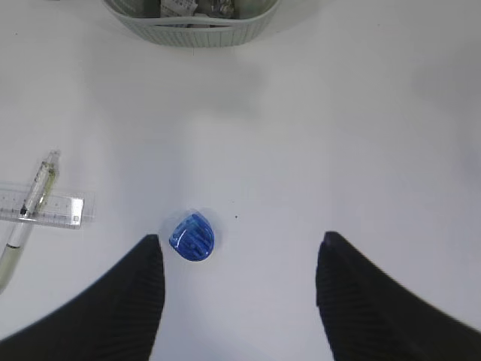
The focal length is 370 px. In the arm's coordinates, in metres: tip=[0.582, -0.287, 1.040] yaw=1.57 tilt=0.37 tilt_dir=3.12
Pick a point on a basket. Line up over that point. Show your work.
Basket: pixel (234, 31)
Going straight down, the gripper lands at: (231, 177)
Offset right in the image ≈ 0.003 m
Offset up in the image ≈ 0.123 m
Image right, in the arm's axes = (cos(yaw), sin(yaw)) = (cos(1.57), sin(1.57)) = (0.001, 1.000)
Image up, in the arm's axes = (-sin(yaw), cos(yaw)) = (-1.000, 0.001)
Move = offset right × image right + offset up × image up = 0.003 × (0.001, 1.000) + 0.123 × (-1.000, 0.001) = (-0.123, 0.003) m
Goal = tip + move = (0.582, -0.287) + (-0.123, 0.003) = (0.459, -0.284) m
Distance to move = √((-0.123)² + 0.003²) = 0.123 m
Lined up before moving (within 0.02 m)? 0.123 ≥ 0.02, so no
